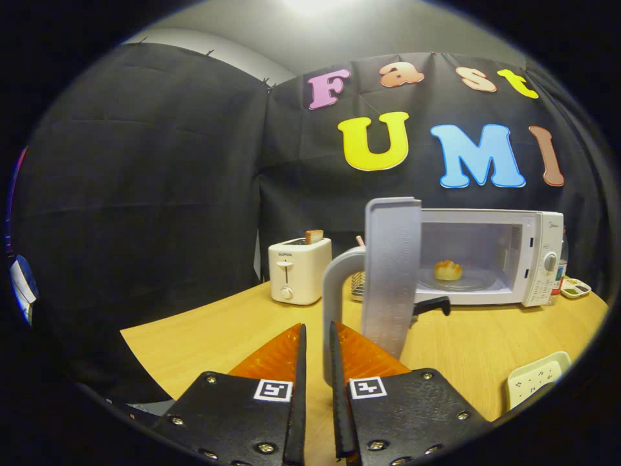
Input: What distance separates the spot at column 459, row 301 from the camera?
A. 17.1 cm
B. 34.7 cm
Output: B
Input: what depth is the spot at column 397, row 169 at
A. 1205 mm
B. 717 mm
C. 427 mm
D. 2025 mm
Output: B
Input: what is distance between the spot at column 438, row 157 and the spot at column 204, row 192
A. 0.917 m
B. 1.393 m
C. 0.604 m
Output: A
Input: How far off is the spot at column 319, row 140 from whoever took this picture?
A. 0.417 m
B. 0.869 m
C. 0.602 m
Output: B
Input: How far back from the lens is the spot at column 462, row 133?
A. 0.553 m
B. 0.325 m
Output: A
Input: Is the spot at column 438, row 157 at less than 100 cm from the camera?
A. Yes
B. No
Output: A
